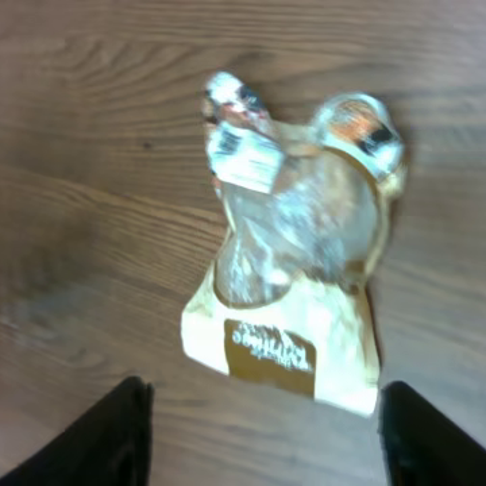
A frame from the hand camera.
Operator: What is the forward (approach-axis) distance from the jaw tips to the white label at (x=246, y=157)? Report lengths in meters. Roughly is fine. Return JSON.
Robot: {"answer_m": 0.20}
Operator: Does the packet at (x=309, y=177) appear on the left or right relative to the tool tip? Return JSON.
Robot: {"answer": "right"}
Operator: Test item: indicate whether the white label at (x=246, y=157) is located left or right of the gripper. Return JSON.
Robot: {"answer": "left"}
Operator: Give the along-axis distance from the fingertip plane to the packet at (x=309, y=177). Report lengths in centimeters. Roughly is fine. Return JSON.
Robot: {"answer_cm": 19}
